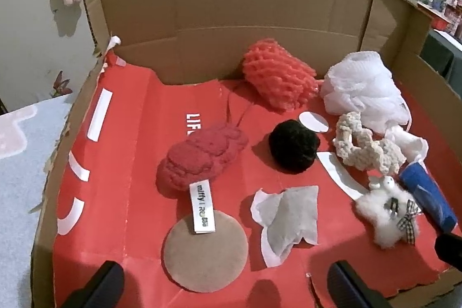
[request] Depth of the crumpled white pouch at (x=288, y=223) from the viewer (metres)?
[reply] approximately 0.156 metres
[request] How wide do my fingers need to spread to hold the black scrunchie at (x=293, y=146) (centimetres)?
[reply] approximately 4.0 centimetres
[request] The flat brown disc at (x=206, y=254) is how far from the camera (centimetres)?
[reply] approximately 15.1 centimetres
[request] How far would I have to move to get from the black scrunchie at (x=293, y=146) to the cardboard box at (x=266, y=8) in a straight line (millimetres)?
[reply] approximately 151 millimetres
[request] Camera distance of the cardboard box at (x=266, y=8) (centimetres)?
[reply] approximately 20.1 centimetres
